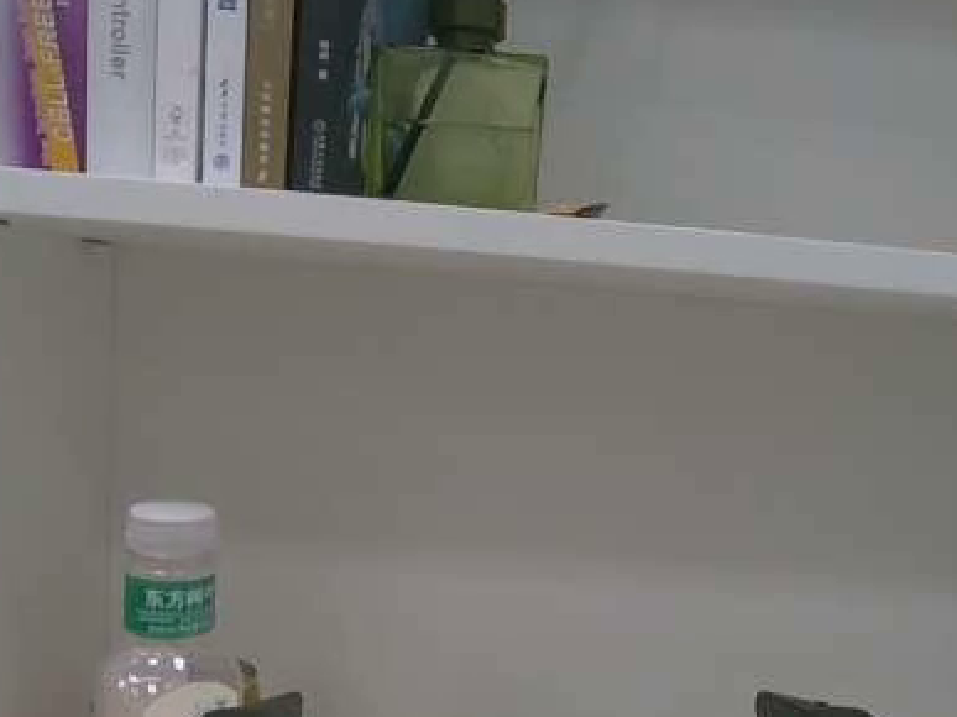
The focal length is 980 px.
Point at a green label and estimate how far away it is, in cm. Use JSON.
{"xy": [161, 609], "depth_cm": 43.9}
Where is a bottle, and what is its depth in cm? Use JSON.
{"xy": [458, 105], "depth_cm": 49.9}
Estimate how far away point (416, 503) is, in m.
0.661
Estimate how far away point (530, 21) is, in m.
0.611
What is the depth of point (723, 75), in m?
0.622
